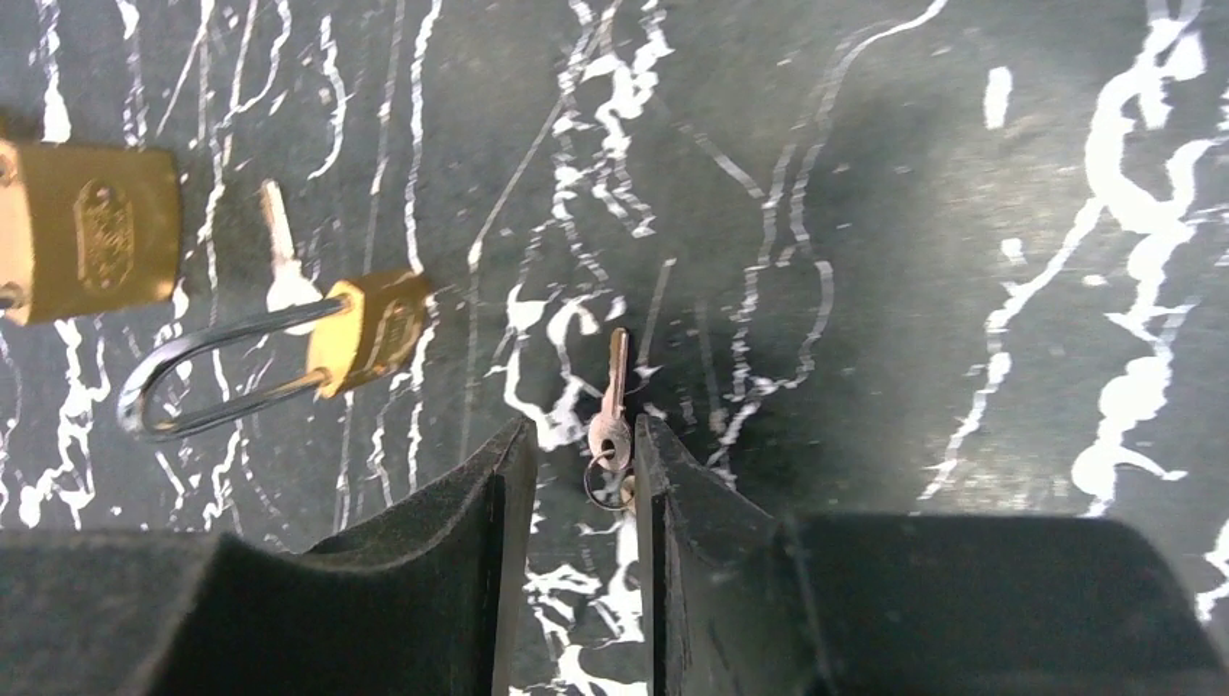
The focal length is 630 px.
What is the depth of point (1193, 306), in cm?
11.1
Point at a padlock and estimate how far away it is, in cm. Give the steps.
Pixel: (368, 312)
Edges: (117, 414), (424, 307)
Span in pixels = √((424 - 117)² + (414 - 307)²) = 325 px
True span ≈ 7.1 cm
Depth = focal length × true span / span in pixels = 630 × 7.1 / 325 = 13.8 cm
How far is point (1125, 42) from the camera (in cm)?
10.5
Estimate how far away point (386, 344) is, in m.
0.157
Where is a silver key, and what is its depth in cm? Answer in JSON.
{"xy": [607, 427], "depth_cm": 15.6}
